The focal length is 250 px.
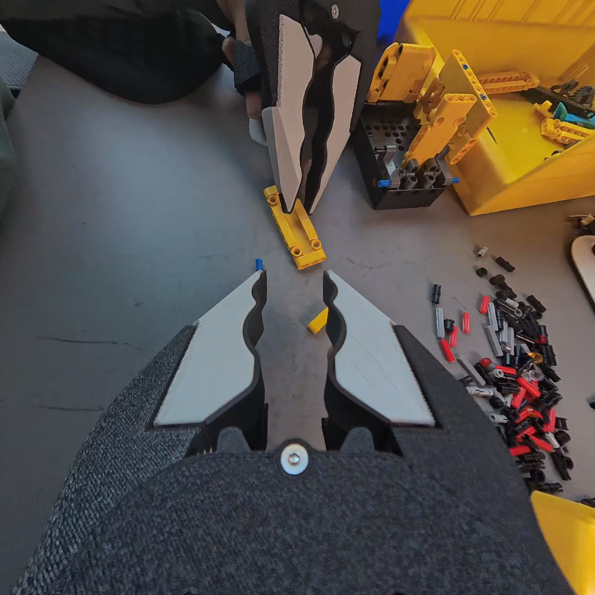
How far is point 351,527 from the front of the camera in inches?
1.68

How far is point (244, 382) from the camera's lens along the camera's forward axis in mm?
72

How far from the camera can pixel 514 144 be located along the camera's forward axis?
0.276 m

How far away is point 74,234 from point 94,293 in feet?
0.154

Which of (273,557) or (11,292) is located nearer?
(273,557)

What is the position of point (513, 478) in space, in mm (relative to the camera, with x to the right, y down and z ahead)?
(45, 38, 52)

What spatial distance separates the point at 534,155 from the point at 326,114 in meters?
0.262

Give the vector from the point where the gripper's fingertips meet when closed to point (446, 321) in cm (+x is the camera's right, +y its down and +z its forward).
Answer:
(11.4, 3.3, 3.9)

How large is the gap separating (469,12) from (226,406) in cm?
40.5

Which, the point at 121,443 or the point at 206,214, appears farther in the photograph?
the point at 206,214

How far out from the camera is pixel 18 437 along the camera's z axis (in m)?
0.131

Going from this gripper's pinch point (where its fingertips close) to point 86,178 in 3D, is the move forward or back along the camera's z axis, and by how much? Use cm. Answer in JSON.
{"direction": "forward", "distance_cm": 3.3}

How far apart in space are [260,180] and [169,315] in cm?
13.2

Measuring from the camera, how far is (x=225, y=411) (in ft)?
0.213

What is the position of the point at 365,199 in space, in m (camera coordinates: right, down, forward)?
(0.061, -0.088, 0.223)

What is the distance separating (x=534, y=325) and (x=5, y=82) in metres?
0.474

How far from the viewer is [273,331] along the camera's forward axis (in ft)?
0.564

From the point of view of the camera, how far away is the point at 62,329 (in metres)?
0.151

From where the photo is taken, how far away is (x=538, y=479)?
0.163 meters

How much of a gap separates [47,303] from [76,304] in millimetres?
16

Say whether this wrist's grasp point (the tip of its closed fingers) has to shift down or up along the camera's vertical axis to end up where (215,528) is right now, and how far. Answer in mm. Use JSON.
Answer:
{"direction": "down", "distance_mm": 54}

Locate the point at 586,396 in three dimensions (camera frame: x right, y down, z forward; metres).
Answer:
(0.226, 0.077, 0.195)

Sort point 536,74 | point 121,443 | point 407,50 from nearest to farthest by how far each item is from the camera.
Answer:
point 121,443
point 407,50
point 536,74

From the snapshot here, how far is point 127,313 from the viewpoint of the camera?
0.525 feet

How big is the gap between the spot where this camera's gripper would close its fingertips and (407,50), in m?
0.189

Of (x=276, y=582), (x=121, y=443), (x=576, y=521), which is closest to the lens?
(x=276, y=582)
